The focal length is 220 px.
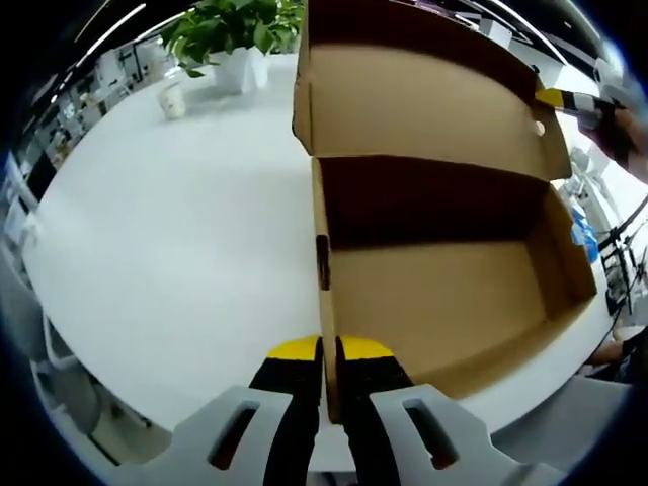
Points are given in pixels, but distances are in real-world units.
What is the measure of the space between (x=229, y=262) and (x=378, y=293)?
0.14m

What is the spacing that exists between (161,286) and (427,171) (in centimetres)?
26.9

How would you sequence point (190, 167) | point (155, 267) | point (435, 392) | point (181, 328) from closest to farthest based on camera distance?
point (435, 392) → point (181, 328) → point (155, 267) → point (190, 167)

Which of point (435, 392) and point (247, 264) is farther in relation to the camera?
point (247, 264)

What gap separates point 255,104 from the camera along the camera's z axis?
1.180 ft

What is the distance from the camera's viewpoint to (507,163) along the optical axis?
0.453 ft

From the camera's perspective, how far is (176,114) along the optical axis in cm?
33.5

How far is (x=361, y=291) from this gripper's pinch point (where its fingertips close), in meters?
0.06

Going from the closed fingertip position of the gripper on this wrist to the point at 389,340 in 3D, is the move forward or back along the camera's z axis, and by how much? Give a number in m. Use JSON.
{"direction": "forward", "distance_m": 0.034}

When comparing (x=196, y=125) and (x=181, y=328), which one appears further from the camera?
(x=196, y=125)

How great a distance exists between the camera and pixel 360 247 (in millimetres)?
199

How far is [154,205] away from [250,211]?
0.511 feet

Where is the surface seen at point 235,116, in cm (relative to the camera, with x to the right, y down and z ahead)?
(-18.4, -23.9, 33.1)

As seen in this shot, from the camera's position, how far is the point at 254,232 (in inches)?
8.16

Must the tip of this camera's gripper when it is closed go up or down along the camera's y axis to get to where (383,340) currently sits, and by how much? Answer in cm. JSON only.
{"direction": "down", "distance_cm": 3.0}

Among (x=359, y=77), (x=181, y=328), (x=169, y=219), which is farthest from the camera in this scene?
(x=169, y=219)

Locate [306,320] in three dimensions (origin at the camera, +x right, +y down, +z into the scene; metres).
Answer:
(-0.021, 0.065, 0.169)

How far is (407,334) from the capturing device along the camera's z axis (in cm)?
16.1

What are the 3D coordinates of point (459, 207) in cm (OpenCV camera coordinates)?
(12.7, -3.5, 18.5)

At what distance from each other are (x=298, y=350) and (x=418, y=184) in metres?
0.15

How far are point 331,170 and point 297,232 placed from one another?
0.09 meters

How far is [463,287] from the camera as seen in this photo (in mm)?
185

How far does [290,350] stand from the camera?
0.09 metres

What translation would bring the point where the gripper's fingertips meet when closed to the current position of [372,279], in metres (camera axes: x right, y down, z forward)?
(0.038, -0.017, 0.061)

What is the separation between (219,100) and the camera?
38.3 cm

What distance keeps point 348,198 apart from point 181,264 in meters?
0.18

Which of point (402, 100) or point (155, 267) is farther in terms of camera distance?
point (155, 267)
